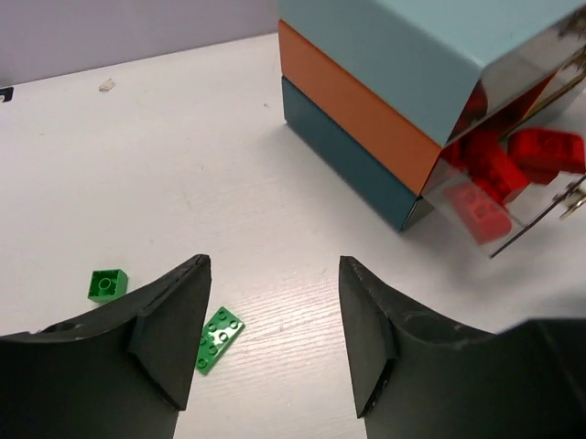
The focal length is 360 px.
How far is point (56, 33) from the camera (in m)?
0.54
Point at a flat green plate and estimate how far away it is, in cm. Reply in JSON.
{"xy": [218, 339], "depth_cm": 37.3}
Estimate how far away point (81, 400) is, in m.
0.06
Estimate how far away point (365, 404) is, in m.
0.10
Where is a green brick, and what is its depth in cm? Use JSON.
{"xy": [108, 284], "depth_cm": 40.3}
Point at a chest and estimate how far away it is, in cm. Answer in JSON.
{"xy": [367, 101], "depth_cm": 33.2}
